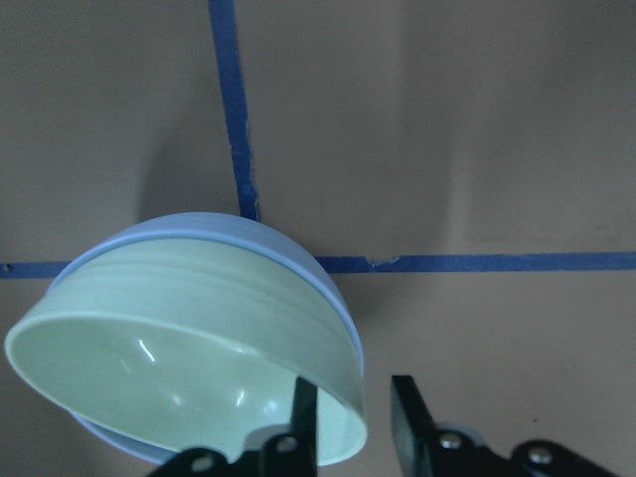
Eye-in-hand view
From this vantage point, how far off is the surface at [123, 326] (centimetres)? 21.0
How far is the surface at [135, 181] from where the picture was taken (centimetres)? 21.7
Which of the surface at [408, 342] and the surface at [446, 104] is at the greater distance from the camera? surface at [408, 342]
